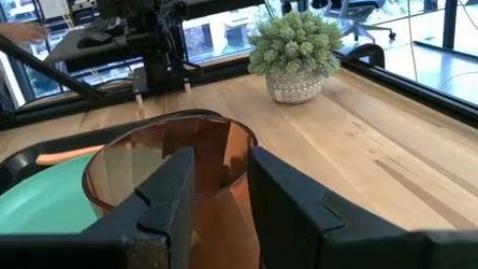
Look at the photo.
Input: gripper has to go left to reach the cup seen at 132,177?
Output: yep
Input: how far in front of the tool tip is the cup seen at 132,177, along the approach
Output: Around 7.5 centimeters to go.
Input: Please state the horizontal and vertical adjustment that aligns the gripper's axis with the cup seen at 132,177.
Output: The gripper should go 4.4 centimeters to the left and 5.4 centimeters down.
